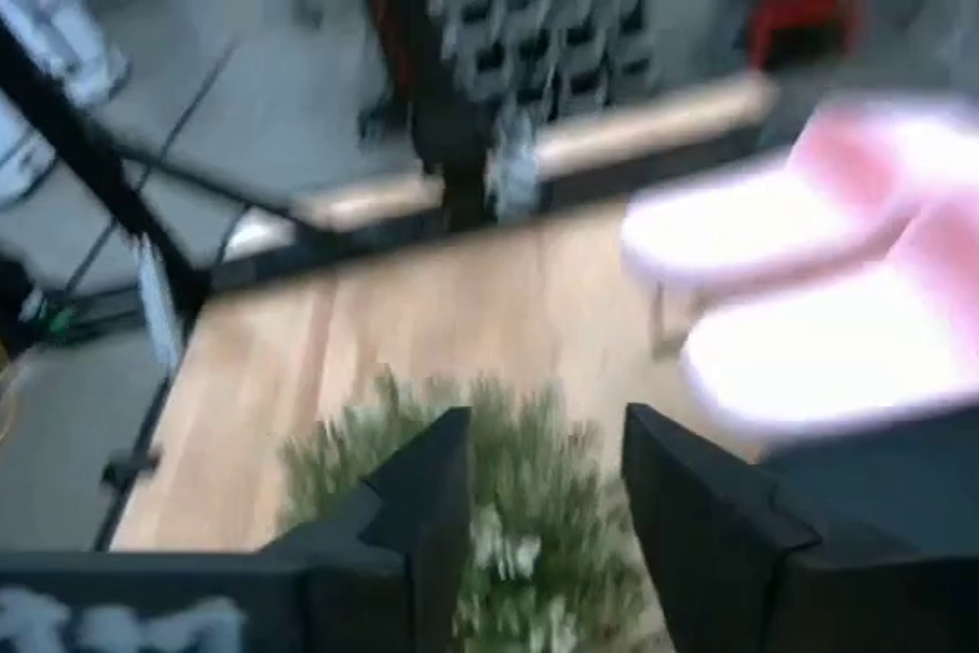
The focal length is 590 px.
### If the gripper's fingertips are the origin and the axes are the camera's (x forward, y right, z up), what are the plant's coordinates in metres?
(0.118, 0.014, -0.078)

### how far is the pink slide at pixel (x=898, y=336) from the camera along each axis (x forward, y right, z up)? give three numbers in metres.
(0.249, 0.175, -0.003)

